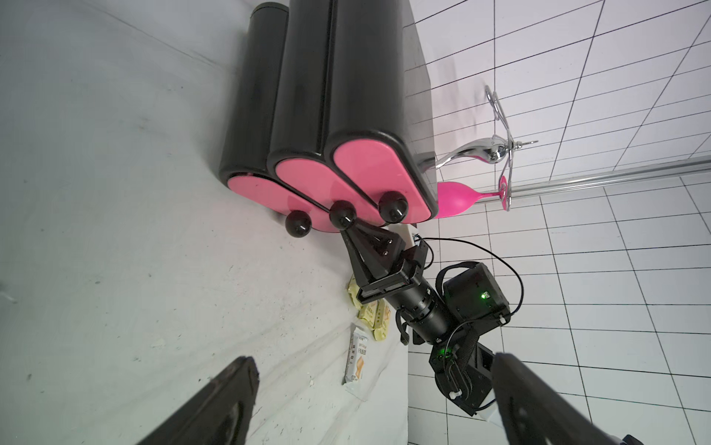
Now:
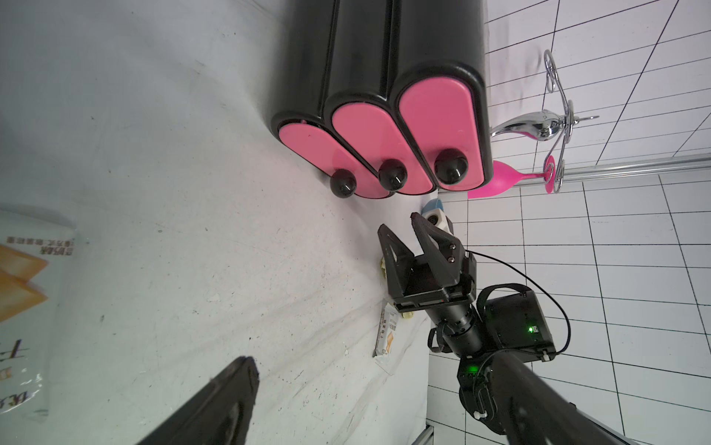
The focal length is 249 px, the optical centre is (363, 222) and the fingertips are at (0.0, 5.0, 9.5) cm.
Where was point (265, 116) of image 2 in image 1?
[213, 165]
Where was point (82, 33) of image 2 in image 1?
[12, 101]
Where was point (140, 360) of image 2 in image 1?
[72, 416]
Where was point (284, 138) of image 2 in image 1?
[234, 187]
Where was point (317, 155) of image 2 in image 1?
[270, 199]
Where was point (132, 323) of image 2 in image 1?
[63, 379]
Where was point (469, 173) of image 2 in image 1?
[413, 210]
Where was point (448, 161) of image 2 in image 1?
[389, 202]
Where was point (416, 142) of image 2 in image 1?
[358, 187]
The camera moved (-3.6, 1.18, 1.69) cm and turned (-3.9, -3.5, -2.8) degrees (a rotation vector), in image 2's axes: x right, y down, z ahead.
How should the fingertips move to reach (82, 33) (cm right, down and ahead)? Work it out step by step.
In image 1: (12, 101)
Lens distortion: small, but non-square pixels can throw off triangulation
Depth ≈ 12.9 cm
Right of the camera ≈ -14.6 cm
Down from the camera ≈ -9.2 cm
Offset = (right, down, depth) − fingertips = (-14.6, -9.2, 12.9) − (0.0, 5.0, 9.5) = (-14.6, -14.2, 3.4) cm
Would closing now pinch that exact spot? no
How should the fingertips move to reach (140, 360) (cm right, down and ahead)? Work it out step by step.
In image 1: (72, 416)
Lens distortion: small
Without the rotation = (72, 416) rotated by (3.9, 3.5, 2.8) degrees = (110, 367)
Shift in x = 110 − 140 = -30 px
Pixels from centre = 110 − 363 = -253 px
Depth = (focal length × move right − pixels from centre × move ahead) ÷ shift = (249 × (-3.6) − (-253) × 1.69) ÷ (-30) = (-896.4 − (-427.57)) ÷ (-30) = -468.83 ÷ (-30) = 15.6 cm
Right of the camera ≈ -14.0 cm
Down from the camera ≈ 8.1 cm
Offset = (right, down, depth) − fingertips = (-14.0, 8.1, 15.6) − (0.0, 5.0, 9.5) = (-14.0, 3.1, 6.1) cm
Would closing now pinch that exact spot? no
